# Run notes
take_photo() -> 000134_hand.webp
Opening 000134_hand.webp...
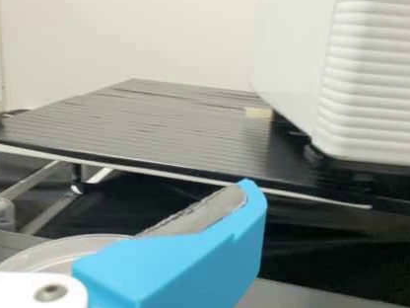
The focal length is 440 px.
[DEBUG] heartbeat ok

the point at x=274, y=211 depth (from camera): 73.4 centimetres
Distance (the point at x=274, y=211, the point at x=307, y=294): 52.3 centimetres
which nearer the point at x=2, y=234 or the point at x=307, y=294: The point at x=307, y=294
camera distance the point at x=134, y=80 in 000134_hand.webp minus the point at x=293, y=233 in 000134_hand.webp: 26.1 centimetres
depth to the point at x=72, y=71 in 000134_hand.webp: 123.0 centimetres
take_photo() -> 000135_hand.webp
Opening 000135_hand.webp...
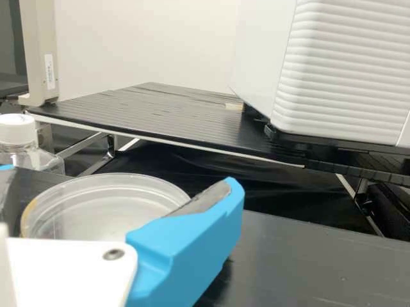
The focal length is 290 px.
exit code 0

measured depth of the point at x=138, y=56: 113.9 centimetres
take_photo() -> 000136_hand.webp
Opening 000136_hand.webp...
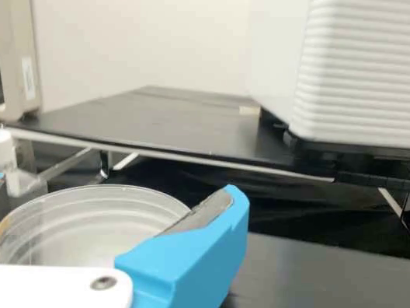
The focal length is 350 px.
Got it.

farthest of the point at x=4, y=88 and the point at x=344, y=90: The point at x=4, y=88
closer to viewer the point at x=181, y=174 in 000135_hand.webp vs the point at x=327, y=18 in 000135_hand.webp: The point at x=327, y=18 in 000135_hand.webp
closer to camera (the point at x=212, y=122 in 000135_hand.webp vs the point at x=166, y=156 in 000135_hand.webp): The point at x=212, y=122 in 000135_hand.webp
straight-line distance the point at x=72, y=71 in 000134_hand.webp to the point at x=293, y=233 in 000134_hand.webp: 83.2 centimetres
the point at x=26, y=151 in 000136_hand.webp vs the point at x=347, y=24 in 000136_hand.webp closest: The point at x=347, y=24 in 000136_hand.webp
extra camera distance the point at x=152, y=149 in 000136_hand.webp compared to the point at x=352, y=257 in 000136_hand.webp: 19.2 centimetres
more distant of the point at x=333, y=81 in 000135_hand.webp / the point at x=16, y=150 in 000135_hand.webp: The point at x=16, y=150 in 000135_hand.webp
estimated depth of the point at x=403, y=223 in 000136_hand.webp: 60.8 centimetres
